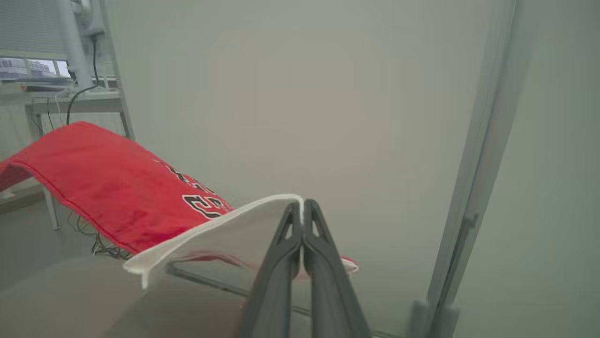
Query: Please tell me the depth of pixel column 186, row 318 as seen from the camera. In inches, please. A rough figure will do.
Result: 17 in.
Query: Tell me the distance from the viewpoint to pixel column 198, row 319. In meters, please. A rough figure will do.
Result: 0.44 m.
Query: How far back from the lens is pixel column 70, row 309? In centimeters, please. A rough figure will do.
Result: 45 cm.
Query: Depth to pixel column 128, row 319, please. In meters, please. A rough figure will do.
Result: 0.43 m.
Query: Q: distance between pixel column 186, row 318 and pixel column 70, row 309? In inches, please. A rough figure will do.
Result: 10 in.
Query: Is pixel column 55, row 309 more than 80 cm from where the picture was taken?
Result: No.
